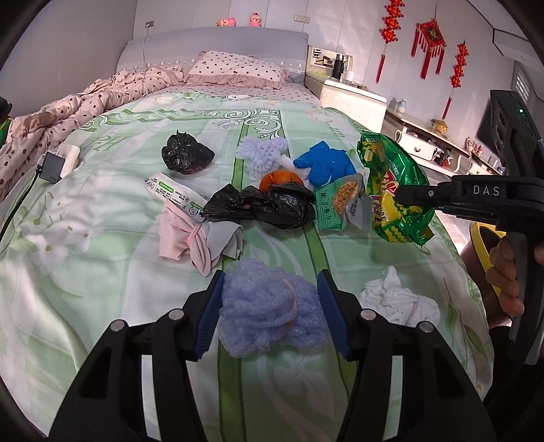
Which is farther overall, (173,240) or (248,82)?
(248,82)

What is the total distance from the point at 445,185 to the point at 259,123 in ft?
1.508

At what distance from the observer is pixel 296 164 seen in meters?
0.278

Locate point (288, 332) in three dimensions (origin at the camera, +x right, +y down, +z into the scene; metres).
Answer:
(0.009, 0.064, 0.109)

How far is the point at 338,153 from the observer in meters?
0.321

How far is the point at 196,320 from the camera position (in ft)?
0.237

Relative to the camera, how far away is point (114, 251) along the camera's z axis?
17.4 centimetres

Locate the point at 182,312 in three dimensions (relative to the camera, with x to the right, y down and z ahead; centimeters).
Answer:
(-3.7, 3.7, 7.4)

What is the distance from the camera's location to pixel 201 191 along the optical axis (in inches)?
10.85

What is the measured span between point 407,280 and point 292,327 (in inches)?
5.85

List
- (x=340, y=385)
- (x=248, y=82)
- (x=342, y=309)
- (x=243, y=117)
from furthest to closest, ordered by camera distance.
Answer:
(x=248, y=82) > (x=243, y=117) > (x=340, y=385) > (x=342, y=309)

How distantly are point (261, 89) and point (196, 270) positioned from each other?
1.435 metres

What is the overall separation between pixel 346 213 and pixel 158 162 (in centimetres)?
31.6

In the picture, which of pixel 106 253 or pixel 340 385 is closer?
pixel 340 385

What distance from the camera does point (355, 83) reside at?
1.185m

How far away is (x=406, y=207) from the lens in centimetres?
16.0

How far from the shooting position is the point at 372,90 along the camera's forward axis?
1.910m
